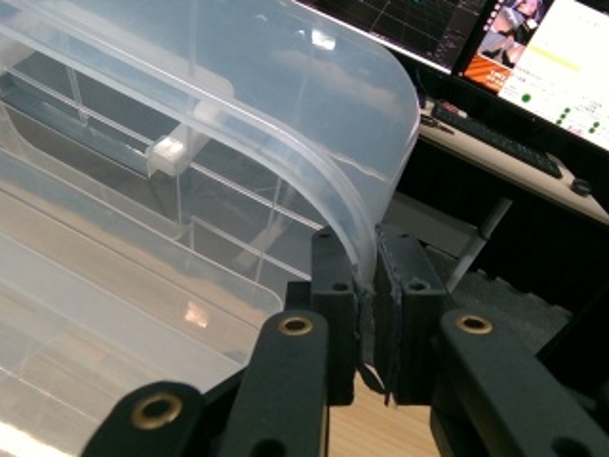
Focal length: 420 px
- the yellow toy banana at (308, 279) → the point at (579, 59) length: no yellow toy banana in view
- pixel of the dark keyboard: (497, 143)
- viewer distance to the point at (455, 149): 100 centimetres
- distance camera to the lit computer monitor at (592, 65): 126 centimetres
